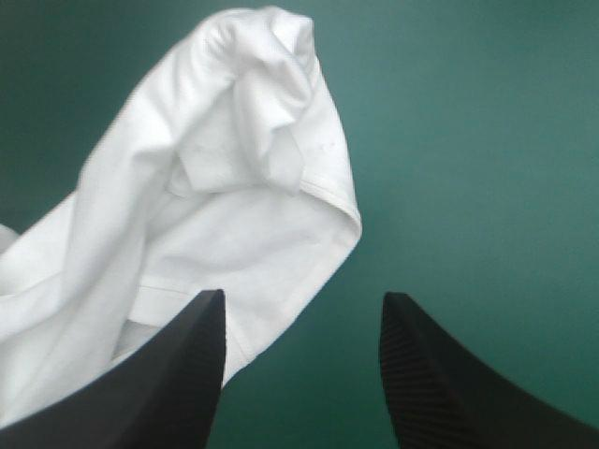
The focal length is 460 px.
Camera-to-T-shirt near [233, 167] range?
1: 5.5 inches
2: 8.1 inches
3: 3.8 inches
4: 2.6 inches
2

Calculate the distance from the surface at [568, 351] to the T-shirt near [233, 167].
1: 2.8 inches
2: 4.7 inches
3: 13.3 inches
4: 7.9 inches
4

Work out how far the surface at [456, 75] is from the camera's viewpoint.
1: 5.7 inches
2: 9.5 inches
2

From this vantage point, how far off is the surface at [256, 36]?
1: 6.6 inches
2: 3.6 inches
1

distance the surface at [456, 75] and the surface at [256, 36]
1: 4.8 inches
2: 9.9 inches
1

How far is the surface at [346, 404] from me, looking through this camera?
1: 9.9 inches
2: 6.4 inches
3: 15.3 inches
1

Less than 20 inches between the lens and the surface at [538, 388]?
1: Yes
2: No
1

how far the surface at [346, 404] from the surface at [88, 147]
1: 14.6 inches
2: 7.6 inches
2

